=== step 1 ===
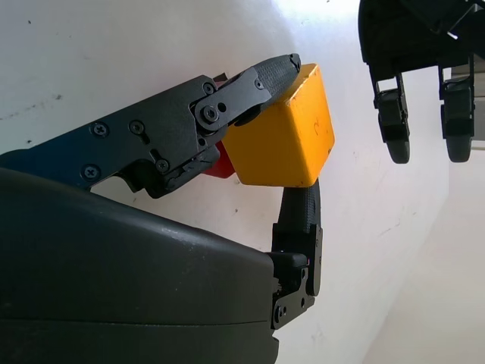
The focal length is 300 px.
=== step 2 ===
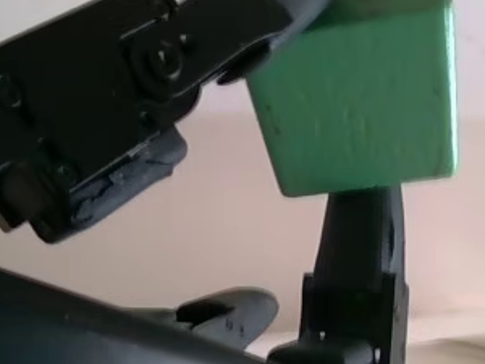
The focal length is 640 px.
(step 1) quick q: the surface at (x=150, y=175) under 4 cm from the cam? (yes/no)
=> no
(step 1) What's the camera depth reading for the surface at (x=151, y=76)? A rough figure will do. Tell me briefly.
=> From the lens, the surface at (x=151, y=76) is about 19 cm away.
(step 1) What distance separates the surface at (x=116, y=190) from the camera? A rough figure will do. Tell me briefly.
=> The range from the camera to the surface at (x=116, y=190) is 19 cm.
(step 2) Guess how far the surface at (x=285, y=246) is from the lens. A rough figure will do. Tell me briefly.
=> The surface at (x=285, y=246) has a depth from the camera of 77 cm.
